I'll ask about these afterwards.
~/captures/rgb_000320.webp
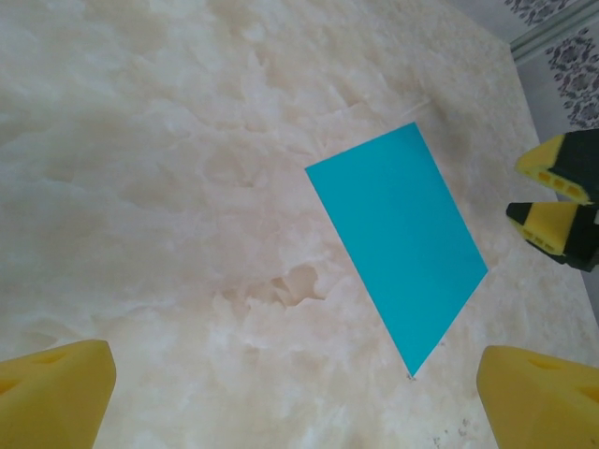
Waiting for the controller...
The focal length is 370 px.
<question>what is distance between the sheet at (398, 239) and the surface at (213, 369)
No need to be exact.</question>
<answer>The distance separating the sheet at (398, 239) and the surface at (213, 369) is roughly 20 cm.</answer>
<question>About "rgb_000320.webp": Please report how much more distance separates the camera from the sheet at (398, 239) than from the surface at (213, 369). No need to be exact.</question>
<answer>Depth-wise, the sheet at (398, 239) exceeds the surface at (213, 369) by 13 cm.</answer>
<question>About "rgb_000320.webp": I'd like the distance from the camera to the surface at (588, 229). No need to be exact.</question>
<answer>In camera coordinates, the surface at (588, 229) has a depth of 34 cm.</answer>
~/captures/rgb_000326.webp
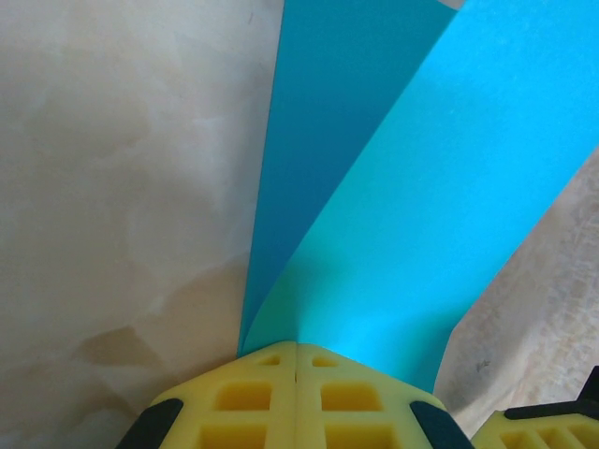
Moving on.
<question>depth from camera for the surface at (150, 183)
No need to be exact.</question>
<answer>The surface at (150, 183) appears at a camera distance of 6 cm.</answer>
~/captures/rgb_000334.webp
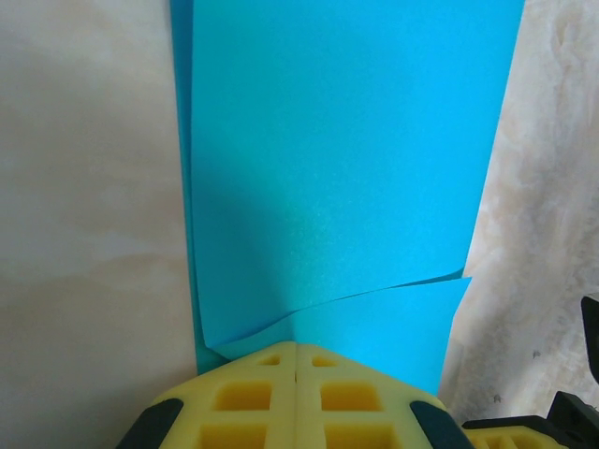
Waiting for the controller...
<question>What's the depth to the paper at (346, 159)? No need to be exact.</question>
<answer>The distance between the lens and the paper at (346, 159) is 9 cm.</answer>
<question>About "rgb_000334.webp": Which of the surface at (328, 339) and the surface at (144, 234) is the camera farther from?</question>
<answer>Looking at the surface at (328, 339) and the surface at (144, 234), the one further back is the surface at (328, 339).</answer>
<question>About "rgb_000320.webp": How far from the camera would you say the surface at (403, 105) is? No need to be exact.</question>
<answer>Relative to the camera, the surface at (403, 105) sits at a depth of 40 cm.</answer>
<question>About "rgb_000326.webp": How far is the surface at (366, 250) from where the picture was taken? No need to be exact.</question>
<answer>The z-distance from the camera to the surface at (366, 250) is 9 cm.</answer>
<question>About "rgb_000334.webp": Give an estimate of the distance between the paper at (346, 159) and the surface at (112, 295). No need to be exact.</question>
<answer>Straight-line distance, the paper at (346, 159) to the surface at (112, 295): 6 cm.</answer>
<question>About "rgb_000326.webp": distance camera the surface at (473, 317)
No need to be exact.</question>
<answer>Along the camera's viewing axis, the surface at (473, 317) is 16 cm out.</answer>
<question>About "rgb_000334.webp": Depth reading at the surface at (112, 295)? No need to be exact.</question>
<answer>Seen from the camera, the surface at (112, 295) lies at a depth of 6 cm.</answer>
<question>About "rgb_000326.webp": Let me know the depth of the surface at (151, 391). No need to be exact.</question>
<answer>The z-distance from the camera to the surface at (151, 391) is 7 cm.</answer>
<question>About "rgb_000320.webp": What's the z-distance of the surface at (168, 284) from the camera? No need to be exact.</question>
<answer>From the lens, the surface at (168, 284) is about 20 cm away.</answer>
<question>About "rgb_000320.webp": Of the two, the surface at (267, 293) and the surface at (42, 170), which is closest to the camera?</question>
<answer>Of the surface at (267, 293) and the surface at (42, 170), the lower depth value goes to the surface at (42, 170).</answer>
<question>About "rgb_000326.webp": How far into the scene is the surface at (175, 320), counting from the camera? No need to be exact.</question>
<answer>Relative to the camera, the surface at (175, 320) sits at a depth of 7 cm.</answer>
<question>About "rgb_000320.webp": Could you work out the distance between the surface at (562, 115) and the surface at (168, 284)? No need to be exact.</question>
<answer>The direct distance between the surface at (562, 115) and the surface at (168, 284) works out to 78 cm.</answer>
